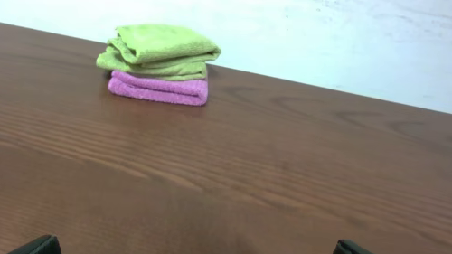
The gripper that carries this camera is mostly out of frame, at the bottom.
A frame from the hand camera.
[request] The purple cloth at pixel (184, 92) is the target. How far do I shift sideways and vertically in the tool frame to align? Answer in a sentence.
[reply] It's 1.4cm to the left and 5.0cm down.
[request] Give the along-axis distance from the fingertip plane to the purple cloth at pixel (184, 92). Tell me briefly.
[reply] 37.5cm.
